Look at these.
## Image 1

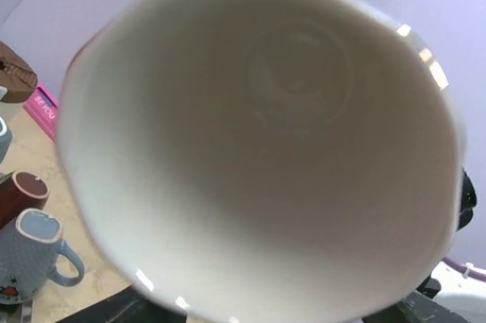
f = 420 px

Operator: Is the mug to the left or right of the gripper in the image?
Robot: left
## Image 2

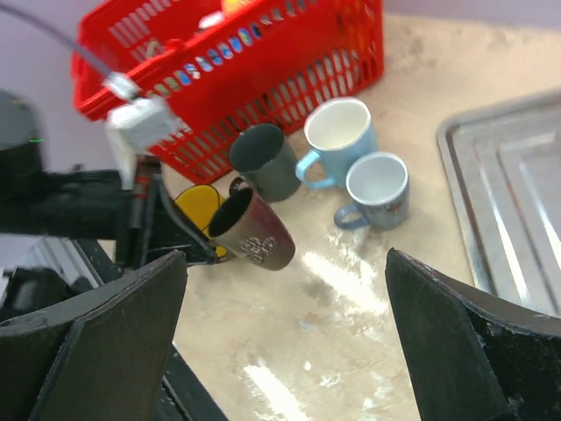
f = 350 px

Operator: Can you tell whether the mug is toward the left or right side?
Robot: right
